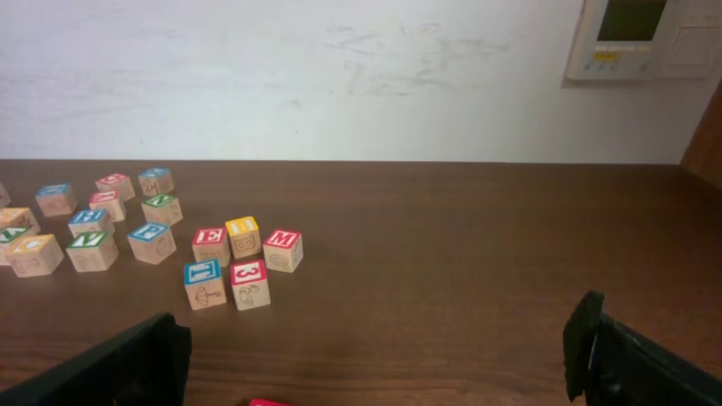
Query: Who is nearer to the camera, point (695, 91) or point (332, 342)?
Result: point (332, 342)
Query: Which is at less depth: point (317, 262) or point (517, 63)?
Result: point (317, 262)
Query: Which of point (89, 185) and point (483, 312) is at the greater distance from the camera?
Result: point (89, 185)
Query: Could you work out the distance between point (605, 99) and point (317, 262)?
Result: approx. 52.7 centimeters
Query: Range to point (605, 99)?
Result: approx. 57.8 centimeters
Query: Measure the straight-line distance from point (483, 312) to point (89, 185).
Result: approx. 57.6 centimeters
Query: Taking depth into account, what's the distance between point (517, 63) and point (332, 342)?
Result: approx. 48.8 centimeters
